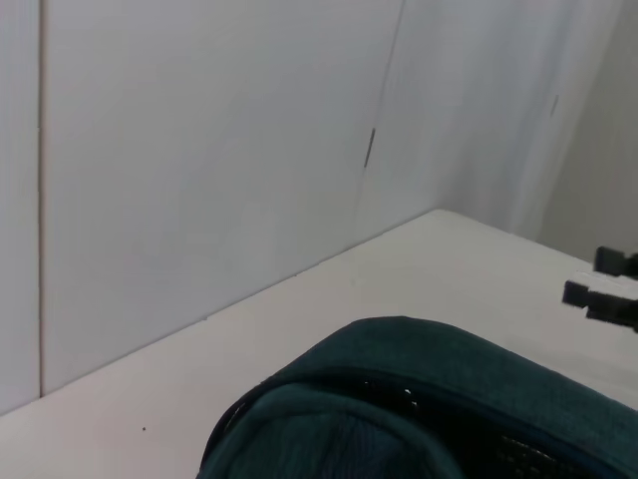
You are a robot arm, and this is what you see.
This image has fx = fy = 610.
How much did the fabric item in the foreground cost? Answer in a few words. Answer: Can't tell from the photo.
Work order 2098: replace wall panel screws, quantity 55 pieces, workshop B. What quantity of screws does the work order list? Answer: The work order lists 55 pieces.
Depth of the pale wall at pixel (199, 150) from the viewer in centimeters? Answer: Approximately 42.2 centimeters.
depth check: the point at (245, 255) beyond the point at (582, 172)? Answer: No.
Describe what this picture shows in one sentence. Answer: A dark teal fabric item with a black opening sits on a white surface beside pale panels, with dark blocky shapes poking in at the right edge.
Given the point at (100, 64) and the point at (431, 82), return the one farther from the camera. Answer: The point at (431, 82).
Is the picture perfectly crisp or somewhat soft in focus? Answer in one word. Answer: Soft
